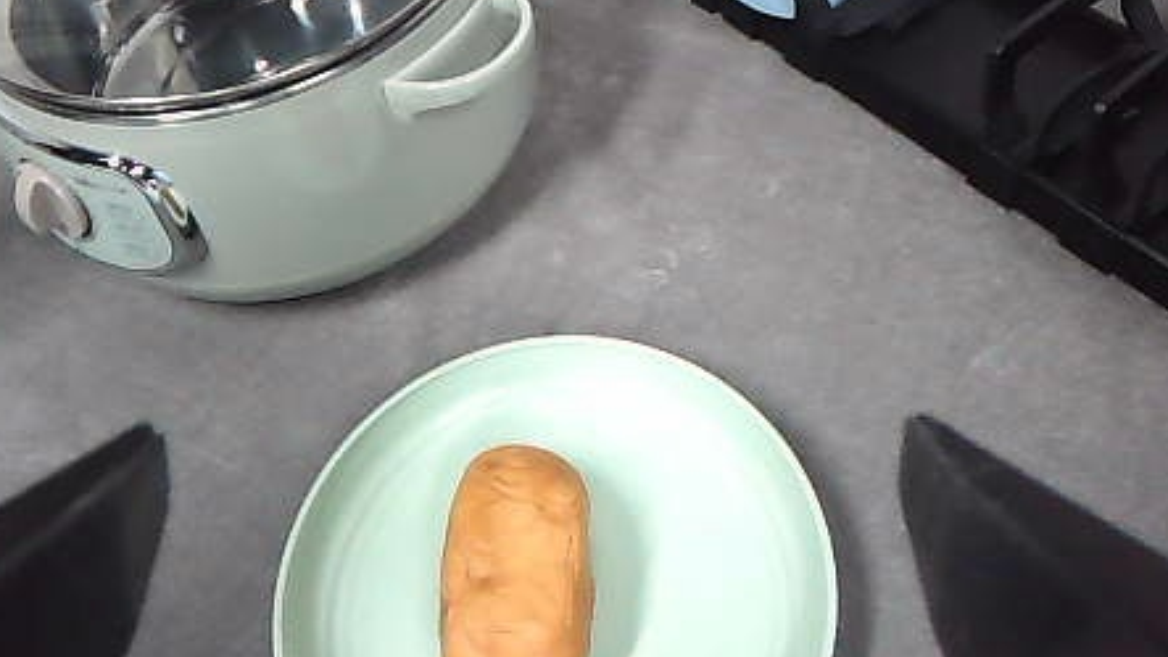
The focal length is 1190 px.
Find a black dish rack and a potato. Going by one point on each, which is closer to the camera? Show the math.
Black dish rack: at (1040, 98), depth ~ 55.3 cm
Potato: at (520, 571), depth ~ 39.7 cm
Comparison: 39.7 < 55.3
Closer: potato
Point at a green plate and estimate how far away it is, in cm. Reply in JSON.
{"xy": [723, 468], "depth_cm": 45.8}
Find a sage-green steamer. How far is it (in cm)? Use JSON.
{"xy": [351, 162], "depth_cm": 48.1}
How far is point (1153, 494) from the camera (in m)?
0.440
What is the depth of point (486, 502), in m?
0.414
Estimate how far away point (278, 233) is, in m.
0.492
